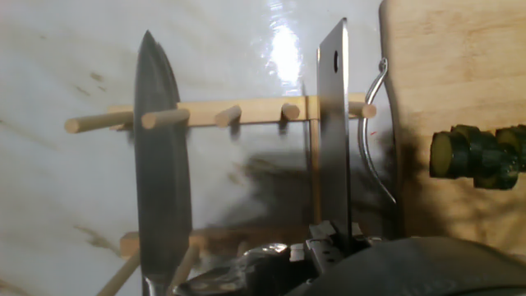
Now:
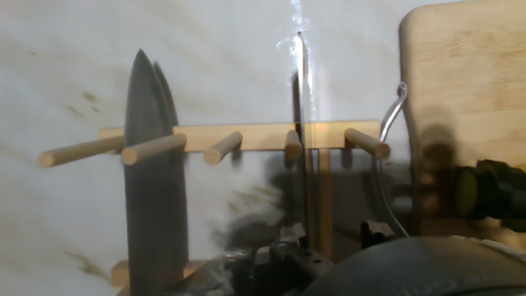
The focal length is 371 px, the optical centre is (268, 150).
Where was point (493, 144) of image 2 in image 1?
[464, 111]
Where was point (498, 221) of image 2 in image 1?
[472, 180]
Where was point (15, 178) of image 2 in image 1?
[24, 156]
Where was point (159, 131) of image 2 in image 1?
[165, 105]
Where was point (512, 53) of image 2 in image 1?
[478, 30]
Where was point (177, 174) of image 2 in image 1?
[180, 147]
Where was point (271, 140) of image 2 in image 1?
[267, 112]
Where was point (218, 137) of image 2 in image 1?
[218, 111]
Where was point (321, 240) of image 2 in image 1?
[314, 204]
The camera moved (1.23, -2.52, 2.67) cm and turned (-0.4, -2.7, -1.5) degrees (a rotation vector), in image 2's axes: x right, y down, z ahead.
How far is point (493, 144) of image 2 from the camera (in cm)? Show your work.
In image 1: (464, 111)
Lens distortion: small
With the camera's turn undone = (464, 111) rotated by (0.4, 2.7, 1.5) degrees = (488, 113)
Disparity in y = 113 - 144 = -31 px
Pixels from centre = 113 - 150 = -37 px
Depth = (focal length · move down - pixels from centre · move ahead) / disparity = (371 · (-2.52) - (-37) · 2.67) / (-31) = (-934.92 - (-98.79)) / (-31) = -836.13 / (-31) = 27.0 cm
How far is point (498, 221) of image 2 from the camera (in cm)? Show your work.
In image 1: (472, 180)
Lens distortion: small
With the camera's turn undone = (472, 180) rotated by (0.4, 2.7, 1.5) degrees = (494, 184)
Disparity in y = 184 - 221 = -37 px
Pixels from centre = 184 - 150 = 34 px
Depth = (focal length · move down - pixels from centre · move ahead) / disparity = (371 · (-2.52) - 34 · 2.67) / (-37) = (-934.92 - 90.78) / (-37) = -1025.7 / (-37) = 27.7 cm
